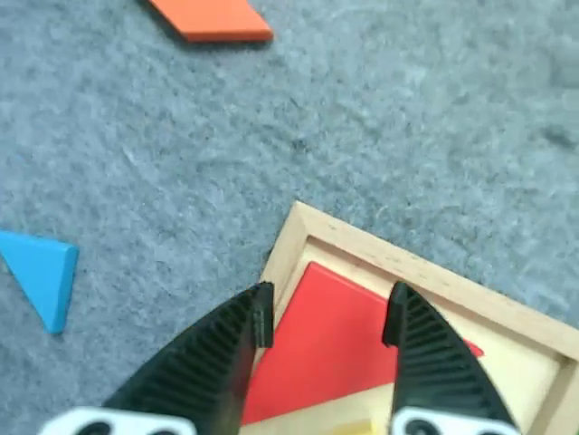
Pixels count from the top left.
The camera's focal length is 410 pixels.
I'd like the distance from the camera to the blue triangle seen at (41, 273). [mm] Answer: 157mm.
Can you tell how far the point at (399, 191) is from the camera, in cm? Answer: 15.4cm.
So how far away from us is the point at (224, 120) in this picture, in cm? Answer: 16.0cm.
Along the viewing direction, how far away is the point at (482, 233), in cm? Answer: 15.1cm.
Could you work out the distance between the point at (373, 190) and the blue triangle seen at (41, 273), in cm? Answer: 13.1cm.
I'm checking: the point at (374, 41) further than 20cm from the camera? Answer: Nope.
